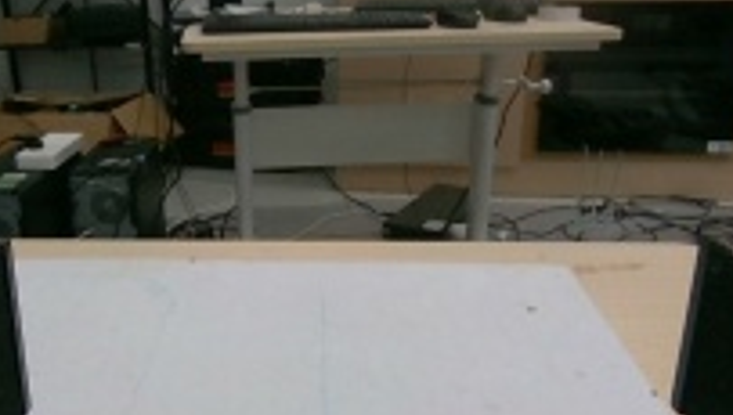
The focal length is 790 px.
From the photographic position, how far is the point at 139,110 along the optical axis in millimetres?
2718

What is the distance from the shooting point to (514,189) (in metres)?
2.748

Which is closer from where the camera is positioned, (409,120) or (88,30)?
(409,120)

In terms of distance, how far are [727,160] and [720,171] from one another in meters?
0.040

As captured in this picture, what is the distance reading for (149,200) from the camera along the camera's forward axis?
1.883m

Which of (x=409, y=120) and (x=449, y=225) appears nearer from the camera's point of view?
(x=409, y=120)

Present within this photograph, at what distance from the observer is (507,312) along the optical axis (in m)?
0.376

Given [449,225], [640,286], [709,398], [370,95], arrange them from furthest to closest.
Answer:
[370,95], [449,225], [640,286], [709,398]

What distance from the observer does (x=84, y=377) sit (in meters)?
0.304

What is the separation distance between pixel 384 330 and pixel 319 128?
1.542 m

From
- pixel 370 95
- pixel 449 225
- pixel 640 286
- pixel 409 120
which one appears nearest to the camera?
pixel 640 286

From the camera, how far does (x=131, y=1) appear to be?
3320 mm

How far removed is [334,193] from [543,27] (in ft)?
4.598

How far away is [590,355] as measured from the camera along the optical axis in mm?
337

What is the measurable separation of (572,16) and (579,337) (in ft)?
4.762

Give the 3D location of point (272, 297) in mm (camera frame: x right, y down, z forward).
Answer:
(-47, 44, 382)

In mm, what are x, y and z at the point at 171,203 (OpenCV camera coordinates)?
(-673, -12, 2642)

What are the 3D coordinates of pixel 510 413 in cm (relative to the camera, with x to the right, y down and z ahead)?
(5.2, 7.6, 29.3)

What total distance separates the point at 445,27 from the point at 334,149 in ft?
1.475

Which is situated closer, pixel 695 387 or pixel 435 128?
pixel 695 387

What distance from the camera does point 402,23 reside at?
1546 millimetres

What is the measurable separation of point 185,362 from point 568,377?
0.507ft

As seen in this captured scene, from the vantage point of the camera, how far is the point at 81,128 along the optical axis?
2.465 metres
